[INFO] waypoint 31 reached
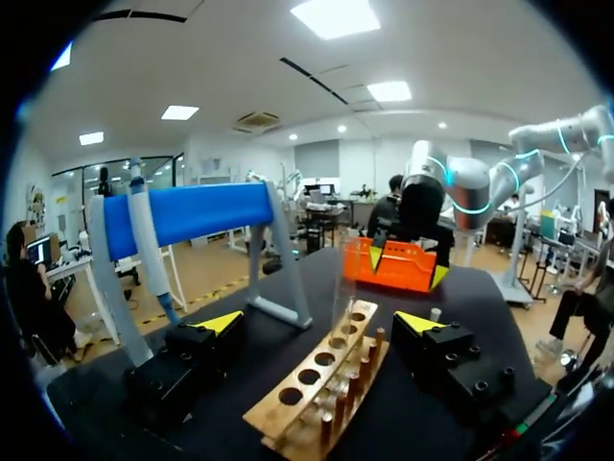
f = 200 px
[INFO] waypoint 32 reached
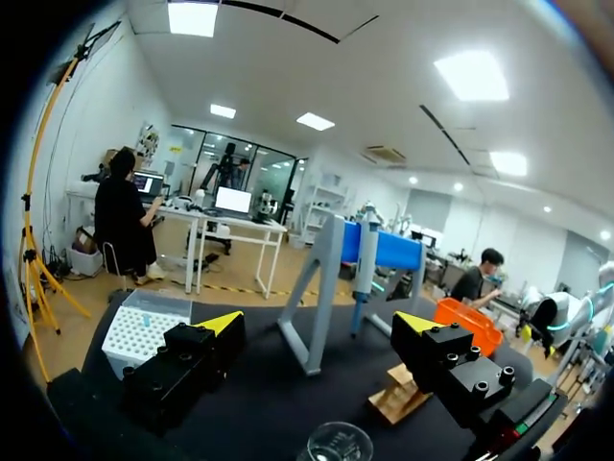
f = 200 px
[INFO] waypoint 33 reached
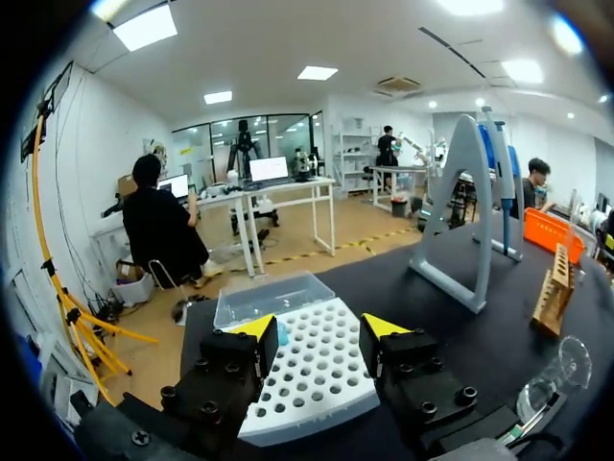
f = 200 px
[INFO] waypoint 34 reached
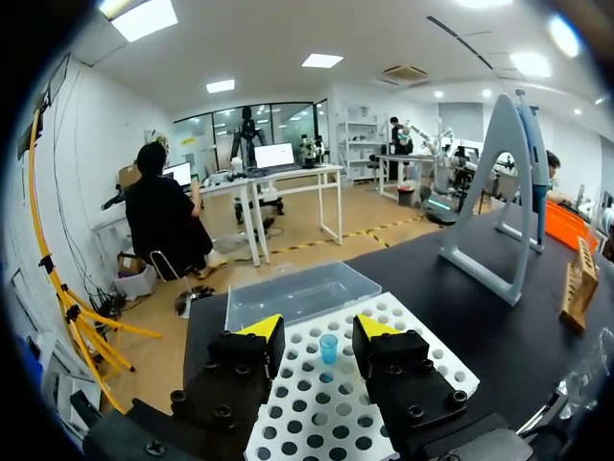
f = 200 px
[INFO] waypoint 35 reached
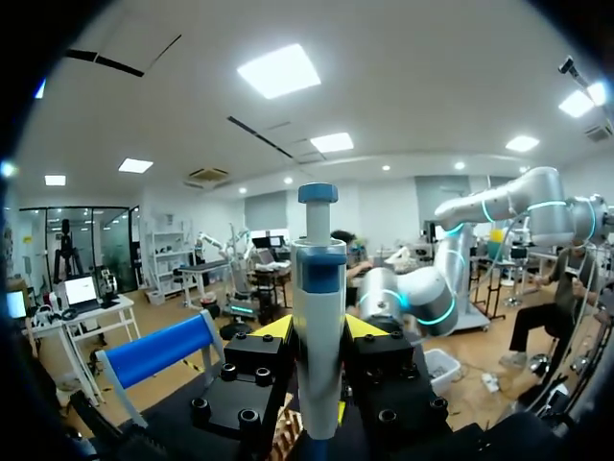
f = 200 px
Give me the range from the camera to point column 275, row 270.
2.47m
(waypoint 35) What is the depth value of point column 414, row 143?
2.99m
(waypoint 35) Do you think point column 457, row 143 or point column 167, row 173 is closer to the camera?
point column 457, row 143
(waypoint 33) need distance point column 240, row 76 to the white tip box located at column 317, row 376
4.09m
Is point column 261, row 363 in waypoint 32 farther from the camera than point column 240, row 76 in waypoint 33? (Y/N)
N
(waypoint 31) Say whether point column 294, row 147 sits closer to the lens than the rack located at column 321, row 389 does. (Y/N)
N
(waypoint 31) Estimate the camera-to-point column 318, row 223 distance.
3.41m
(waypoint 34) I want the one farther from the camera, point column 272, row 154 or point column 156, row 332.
point column 272, row 154
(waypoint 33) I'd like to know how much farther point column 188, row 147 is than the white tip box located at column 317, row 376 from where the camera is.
4.14m
